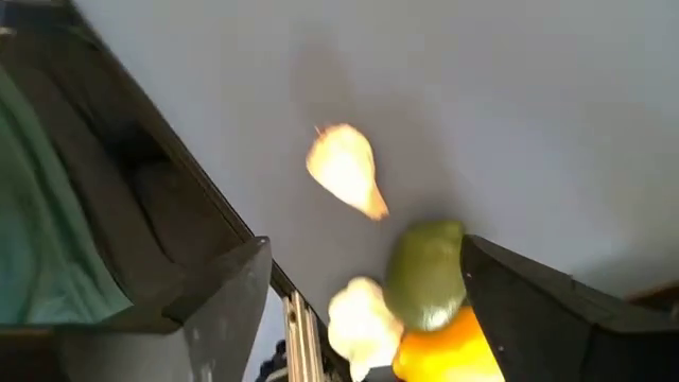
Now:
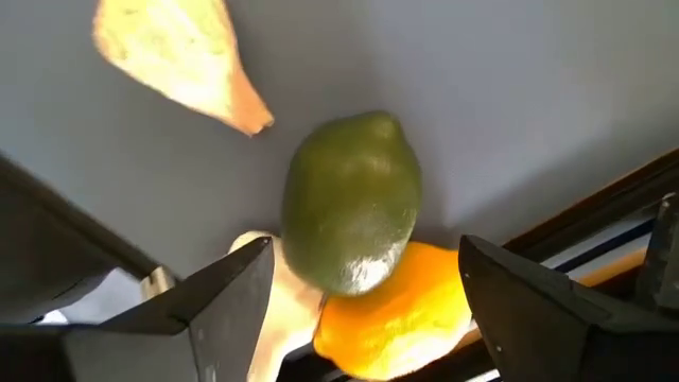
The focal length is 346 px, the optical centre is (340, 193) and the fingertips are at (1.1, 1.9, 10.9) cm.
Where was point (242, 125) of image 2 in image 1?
[371, 215]
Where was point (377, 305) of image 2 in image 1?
[439, 340]
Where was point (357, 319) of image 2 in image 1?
[425, 348]
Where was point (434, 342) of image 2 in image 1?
[477, 376]
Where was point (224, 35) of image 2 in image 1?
[369, 168]
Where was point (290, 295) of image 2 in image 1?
[383, 325]
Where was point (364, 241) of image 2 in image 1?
[433, 295]
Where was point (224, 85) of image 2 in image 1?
[366, 193]
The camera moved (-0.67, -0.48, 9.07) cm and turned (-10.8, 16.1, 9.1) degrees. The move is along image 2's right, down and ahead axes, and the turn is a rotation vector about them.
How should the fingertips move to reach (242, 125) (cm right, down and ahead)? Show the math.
Same point in image 1: (371, 215)
Lens distortion: small
Corrected for the turn = (371, 215) rotated by (10.8, -16.1, -9.1) degrees = (271, 152)
Disparity in x = 271 - 242 = 29 px
Pixels from centre = 271 - 340 = -69 px
Depth = (focal length * move right - pixels from centre * move ahead) / disparity = (346 * (-0.67) - (-69) * 9.07) / 29 = (-231.82 - (-625.83)) / 29 = 394.01 / 29 = 13.6 cm
Right of the camera = (x - centre x) * depth / focal length = (242 - 340) * 13.6 / 346 = -3.9 cm
Down from the camera = (y - centre y) * depth / focal length = (125 - 193) * 13.6 / 346 = -2.7 cm
From the fingertips = (right, down, depth) - fingertips = (-3.9, -2.7, 13.6) - (1.1, 1.9, 10.9) = (-5.0, -4.6, 2.7) cm
Between the fingers? no
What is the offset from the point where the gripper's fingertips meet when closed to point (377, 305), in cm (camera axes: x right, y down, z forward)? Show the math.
Same point in image 1: (439, 340)
Lens distortion: small
Corrected for the turn = (439, 340) rotated by (10.8, -16.1, -9.1) degrees = (352, 255)
Disparity in y = 255 - 305 = -50 px
Pixels from centre = 255 - 193 = 62 px
Depth = (focal length * move down - pixels from centre * move ahead) / disparity = (346 * (-0.48) - 62 * 9.07) / (-50) = (-166.08 - 562.34) / (-50) = -728.42 / (-50) = 14.6 cm
Right of the camera = (x - centre x) * depth / focal length = (377 - 340) * 14.6 / 346 = 1.6 cm
Down from the camera = (y - centre y) * depth / focal length = (305 - 193) * 14.6 / 346 = 4.7 cm
From the fingertips = (right, down, depth) - fingertips = (1.6, 4.7, 14.6) - (1.1, 1.9, 10.9) = (0.5, 2.8, 3.7) cm
Between the fingers? no
